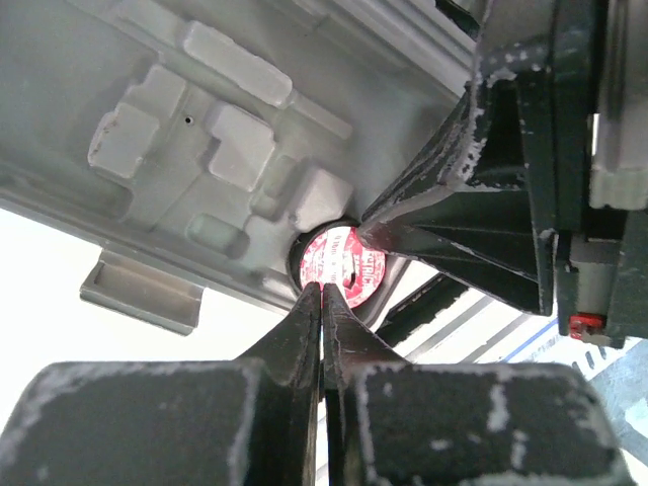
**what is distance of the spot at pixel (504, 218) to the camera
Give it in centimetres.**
around 12.0 centimetres

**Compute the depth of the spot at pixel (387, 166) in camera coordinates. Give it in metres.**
around 0.187 metres

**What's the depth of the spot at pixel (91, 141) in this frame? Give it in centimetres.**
around 13.8 centimetres

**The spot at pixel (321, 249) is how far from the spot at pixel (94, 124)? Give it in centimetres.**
around 10.2 centimetres

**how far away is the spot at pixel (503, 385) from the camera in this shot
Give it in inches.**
around 1.3 inches

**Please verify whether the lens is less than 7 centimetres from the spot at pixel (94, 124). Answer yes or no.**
no

